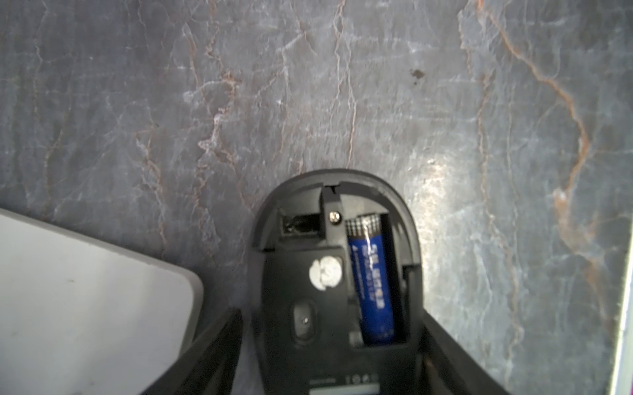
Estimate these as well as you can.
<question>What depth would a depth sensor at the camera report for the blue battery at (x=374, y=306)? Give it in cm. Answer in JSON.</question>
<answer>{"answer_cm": 7.6}</answer>
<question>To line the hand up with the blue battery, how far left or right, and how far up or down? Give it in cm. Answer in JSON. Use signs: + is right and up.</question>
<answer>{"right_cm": 1.9, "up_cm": 2.1}</answer>
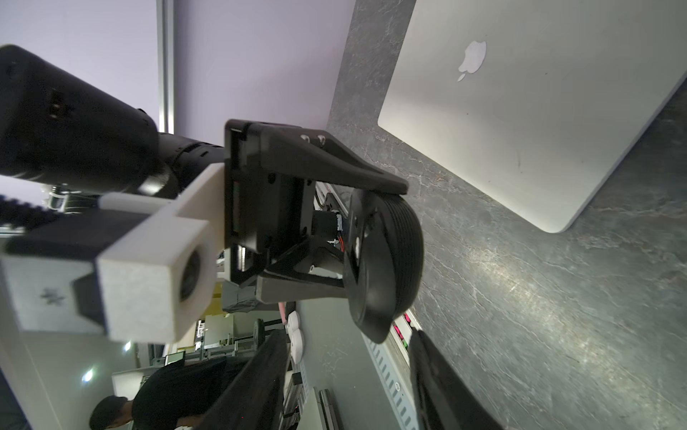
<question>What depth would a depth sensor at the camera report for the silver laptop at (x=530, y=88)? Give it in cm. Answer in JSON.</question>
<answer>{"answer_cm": 20.0}</answer>
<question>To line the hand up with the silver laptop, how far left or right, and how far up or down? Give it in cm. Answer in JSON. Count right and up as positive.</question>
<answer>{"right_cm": 15.2, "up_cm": 8.2}</answer>
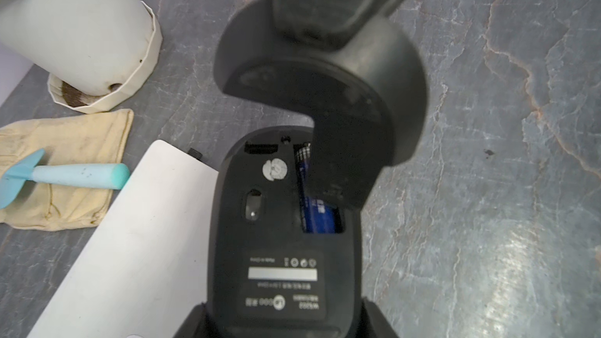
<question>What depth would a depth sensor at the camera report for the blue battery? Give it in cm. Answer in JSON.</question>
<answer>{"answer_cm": 9.3}</answer>
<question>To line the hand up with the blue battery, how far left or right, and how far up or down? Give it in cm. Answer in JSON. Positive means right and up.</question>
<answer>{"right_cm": 1.4, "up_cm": 3.3}</answer>
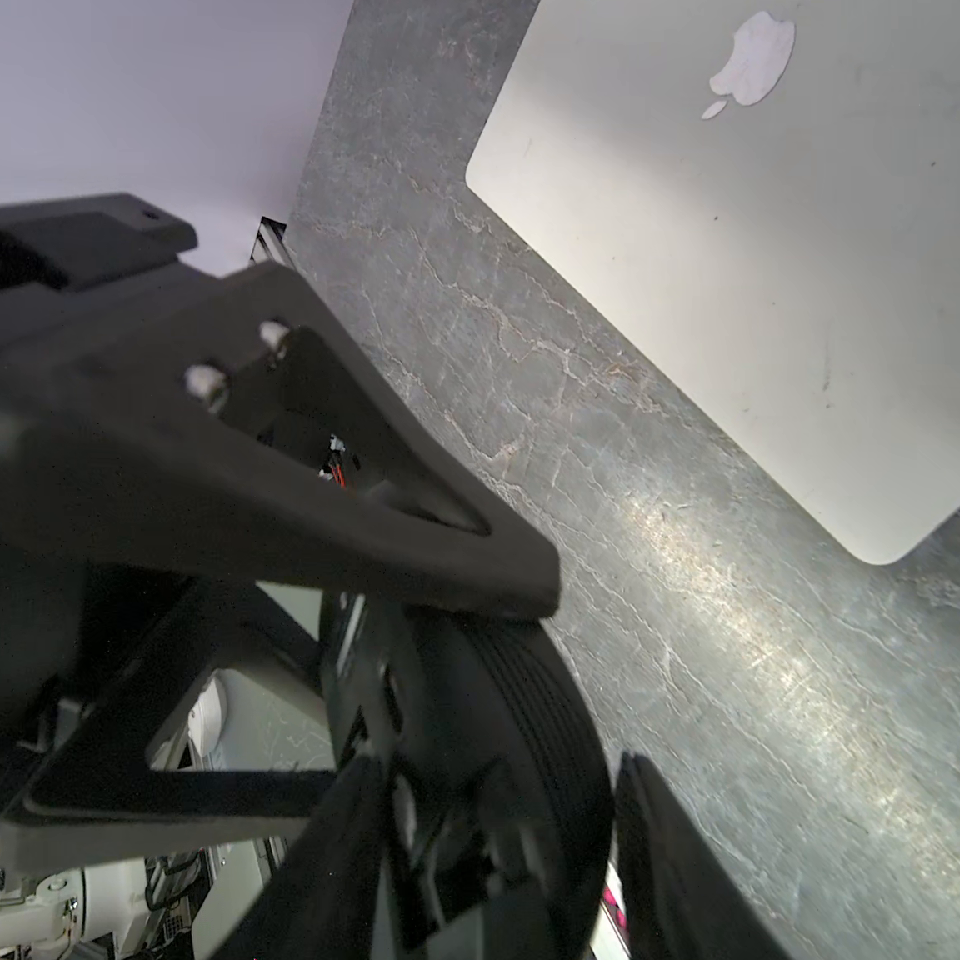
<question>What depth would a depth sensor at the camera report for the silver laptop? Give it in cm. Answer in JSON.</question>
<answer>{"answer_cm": 18.1}</answer>
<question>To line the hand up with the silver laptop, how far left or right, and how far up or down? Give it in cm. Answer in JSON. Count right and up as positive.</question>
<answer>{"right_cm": 12.5, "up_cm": 6.7}</answer>
